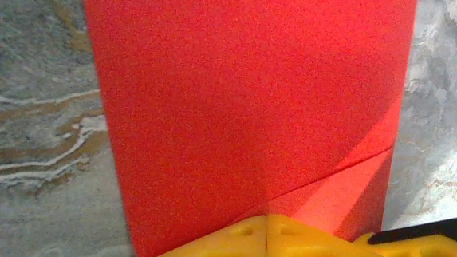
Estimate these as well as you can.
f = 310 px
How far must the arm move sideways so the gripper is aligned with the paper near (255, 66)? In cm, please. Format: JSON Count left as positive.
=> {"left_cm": 0.2}
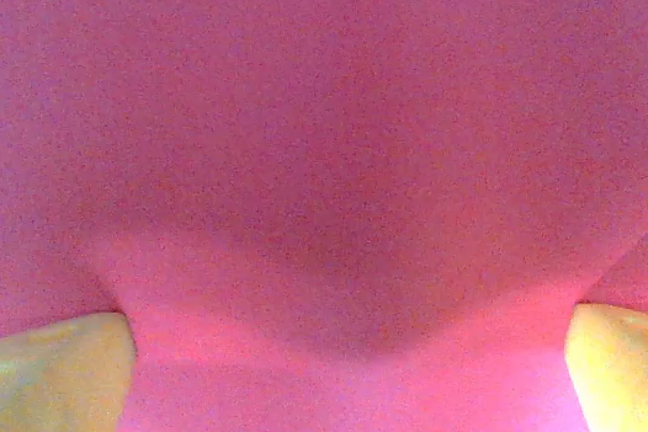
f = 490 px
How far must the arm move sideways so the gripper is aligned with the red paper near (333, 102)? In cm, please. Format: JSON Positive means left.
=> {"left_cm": 0.2}
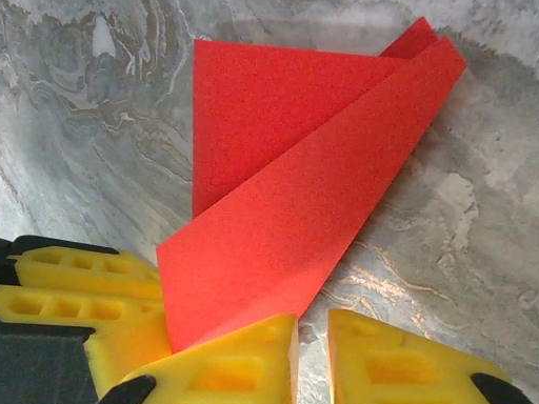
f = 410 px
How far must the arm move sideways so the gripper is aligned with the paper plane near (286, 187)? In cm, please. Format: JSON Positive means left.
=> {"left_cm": 0.7}
